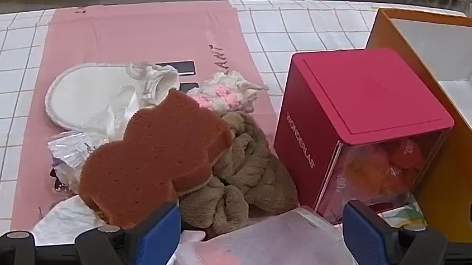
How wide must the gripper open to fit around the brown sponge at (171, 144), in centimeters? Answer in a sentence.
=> The true width of the brown sponge at (171, 144) is 6.7cm.
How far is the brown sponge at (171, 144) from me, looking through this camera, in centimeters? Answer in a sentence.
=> The brown sponge at (171, 144) is at a depth of 30.5cm.
